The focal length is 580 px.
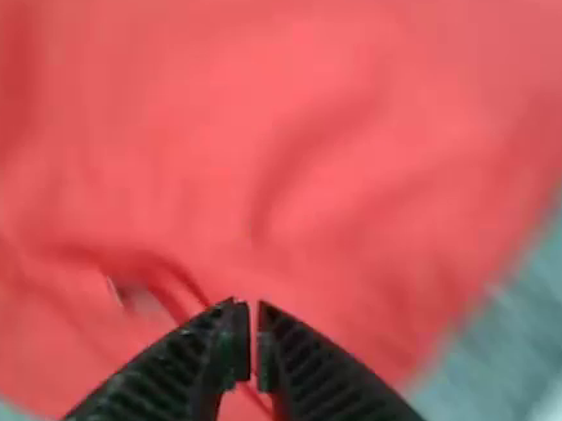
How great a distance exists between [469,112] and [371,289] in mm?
65

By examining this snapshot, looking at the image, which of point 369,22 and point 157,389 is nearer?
point 157,389

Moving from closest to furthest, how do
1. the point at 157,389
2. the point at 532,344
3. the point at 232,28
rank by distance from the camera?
the point at 157,389, the point at 232,28, the point at 532,344

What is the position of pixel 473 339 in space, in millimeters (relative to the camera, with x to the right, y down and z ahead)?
(67, 45, 202)

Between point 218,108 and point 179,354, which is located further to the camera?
point 218,108

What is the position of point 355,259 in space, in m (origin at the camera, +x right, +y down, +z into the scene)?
(0.025, 0.016, 0.193)

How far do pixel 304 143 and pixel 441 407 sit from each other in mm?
105

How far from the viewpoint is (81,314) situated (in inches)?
7.40

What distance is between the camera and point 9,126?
178 millimetres

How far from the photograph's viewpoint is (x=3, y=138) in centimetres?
17.8

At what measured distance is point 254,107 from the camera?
0.600ft

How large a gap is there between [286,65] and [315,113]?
0.056ft

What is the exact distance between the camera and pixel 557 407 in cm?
20.0

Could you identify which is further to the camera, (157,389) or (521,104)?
(521,104)

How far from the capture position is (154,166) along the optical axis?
183 millimetres

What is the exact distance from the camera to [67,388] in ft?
0.627

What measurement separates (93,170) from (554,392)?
0.176m

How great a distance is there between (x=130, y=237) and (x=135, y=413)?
0.097m

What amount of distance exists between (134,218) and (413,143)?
92mm

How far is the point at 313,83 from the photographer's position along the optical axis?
7.22 inches

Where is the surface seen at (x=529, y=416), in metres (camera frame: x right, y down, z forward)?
(0.090, 0.075, 0.208)

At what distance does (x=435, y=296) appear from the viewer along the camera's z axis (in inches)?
7.77

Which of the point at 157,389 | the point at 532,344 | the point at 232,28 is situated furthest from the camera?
the point at 532,344
